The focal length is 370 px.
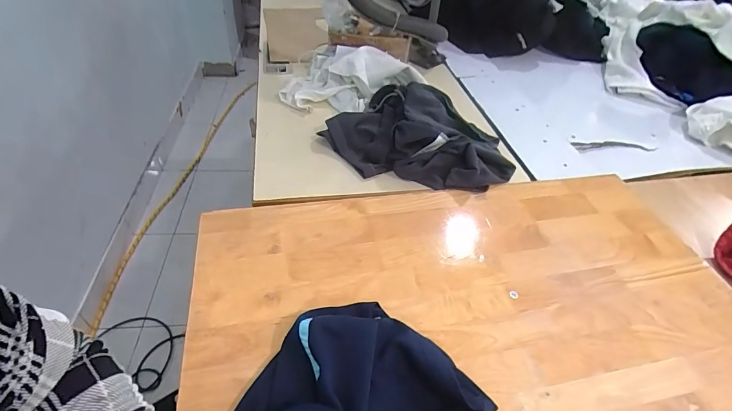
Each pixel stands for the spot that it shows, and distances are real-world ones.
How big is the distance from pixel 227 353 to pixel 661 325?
0.587 m

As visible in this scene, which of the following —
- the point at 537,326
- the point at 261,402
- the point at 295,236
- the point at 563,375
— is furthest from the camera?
the point at 295,236

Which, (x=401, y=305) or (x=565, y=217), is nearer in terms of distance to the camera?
(x=401, y=305)

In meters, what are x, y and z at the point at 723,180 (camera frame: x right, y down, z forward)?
(0.790, -0.055, 0.825)

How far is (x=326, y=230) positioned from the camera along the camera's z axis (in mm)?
595

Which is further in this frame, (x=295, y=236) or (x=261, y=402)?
(x=295, y=236)

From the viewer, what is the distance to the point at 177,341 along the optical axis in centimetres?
118.1

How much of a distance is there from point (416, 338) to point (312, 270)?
6.97 inches

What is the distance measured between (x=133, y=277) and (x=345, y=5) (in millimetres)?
1136

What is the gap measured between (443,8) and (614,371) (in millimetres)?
1137

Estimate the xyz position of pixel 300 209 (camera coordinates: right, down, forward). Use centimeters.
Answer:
(-10.9, 0.7, 62.1)

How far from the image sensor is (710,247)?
654mm

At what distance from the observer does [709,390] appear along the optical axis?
0.466 meters

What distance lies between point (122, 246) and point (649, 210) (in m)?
1.590

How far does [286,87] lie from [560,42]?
100.0 cm

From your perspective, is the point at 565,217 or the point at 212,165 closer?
the point at 565,217

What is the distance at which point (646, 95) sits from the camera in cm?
105.3

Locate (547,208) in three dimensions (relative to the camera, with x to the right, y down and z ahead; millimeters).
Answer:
(331, 5, 681)

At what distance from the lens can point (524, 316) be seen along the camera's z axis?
52.2cm

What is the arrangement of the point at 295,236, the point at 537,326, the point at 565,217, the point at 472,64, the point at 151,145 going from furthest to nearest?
the point at 151,145
the point at 472,64
the point at 565,217
the point at 295,236
the point at 537,326

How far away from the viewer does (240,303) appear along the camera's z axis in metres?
0.491

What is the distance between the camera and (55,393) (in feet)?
0.952

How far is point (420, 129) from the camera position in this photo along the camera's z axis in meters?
0.696
